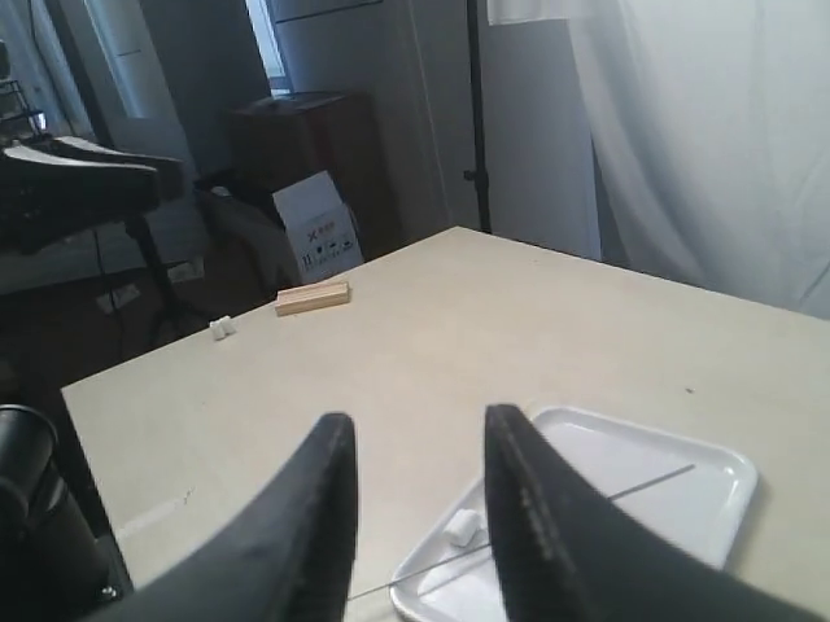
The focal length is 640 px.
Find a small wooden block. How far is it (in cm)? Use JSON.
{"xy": [315, 297], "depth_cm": 94.9}
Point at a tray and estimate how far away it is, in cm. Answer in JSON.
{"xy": [695, 508], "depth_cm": 48.2}
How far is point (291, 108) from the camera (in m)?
2.045
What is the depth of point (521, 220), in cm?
161.6
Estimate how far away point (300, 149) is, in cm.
194.0
